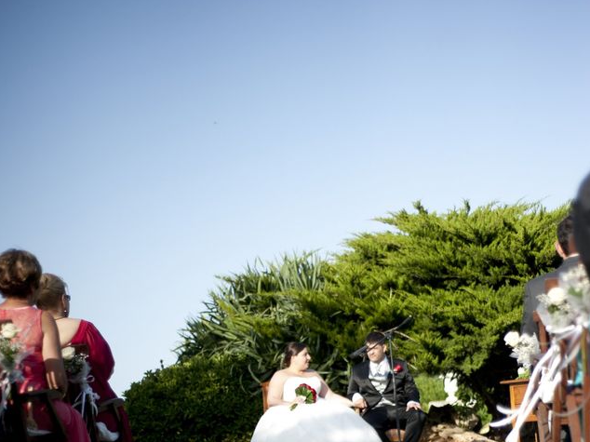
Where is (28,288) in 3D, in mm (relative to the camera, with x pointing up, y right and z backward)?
(-381, -1494, -5266)

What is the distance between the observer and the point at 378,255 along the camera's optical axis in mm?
13758

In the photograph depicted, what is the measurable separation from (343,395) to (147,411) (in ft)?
8.57

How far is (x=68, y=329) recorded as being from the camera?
6.34m

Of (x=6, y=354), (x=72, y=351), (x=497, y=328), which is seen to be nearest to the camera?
(x=6, y=354)

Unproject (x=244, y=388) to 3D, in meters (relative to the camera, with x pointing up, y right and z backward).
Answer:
(-2.19, -0.66, -12.27)

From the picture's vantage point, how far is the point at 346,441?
8423 mm

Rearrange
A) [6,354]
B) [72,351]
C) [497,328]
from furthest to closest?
[497,328] > [72,351] > [6,354]

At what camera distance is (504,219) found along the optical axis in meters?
12.7

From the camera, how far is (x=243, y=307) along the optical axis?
13790 millimetres

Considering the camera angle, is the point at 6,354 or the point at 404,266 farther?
the point at 404,266

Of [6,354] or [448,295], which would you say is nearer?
[6,354]

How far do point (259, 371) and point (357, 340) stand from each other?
1.39 m

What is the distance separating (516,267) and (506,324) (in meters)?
0.83

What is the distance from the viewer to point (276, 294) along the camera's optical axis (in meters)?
13.3

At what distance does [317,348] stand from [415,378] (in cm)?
136

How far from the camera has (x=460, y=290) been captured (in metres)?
12.4

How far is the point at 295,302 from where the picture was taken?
1323cm

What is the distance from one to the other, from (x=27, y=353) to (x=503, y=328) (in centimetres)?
799

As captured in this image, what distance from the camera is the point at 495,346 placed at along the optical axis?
1189 cm

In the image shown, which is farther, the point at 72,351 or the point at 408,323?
the point at 408,323

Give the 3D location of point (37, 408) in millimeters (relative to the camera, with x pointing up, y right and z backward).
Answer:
(-1051, -1446, -5282)

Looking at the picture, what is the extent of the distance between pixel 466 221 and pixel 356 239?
6.19ft
